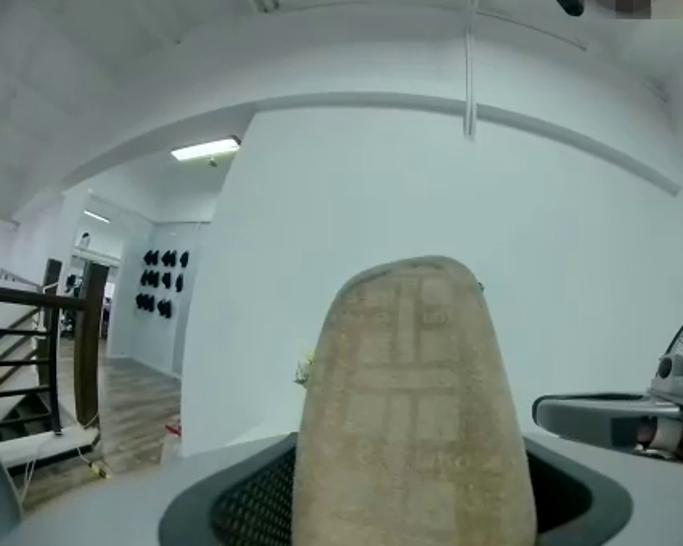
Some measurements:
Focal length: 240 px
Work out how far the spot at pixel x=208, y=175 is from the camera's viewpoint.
2979 millimetres

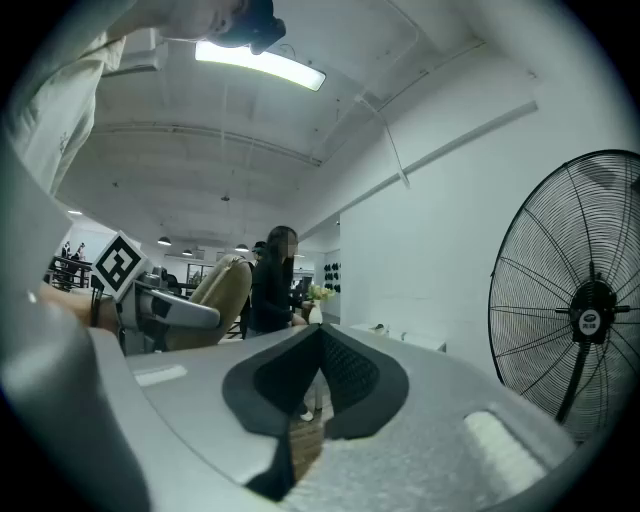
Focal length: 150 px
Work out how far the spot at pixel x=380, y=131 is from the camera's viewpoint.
1338 millimetres

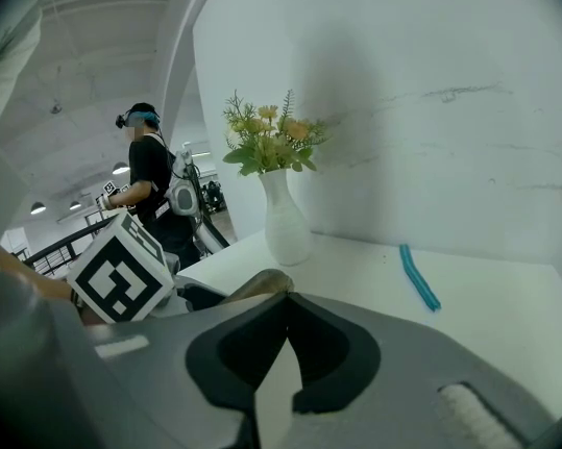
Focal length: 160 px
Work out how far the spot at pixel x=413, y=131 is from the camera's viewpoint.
190 millimetres

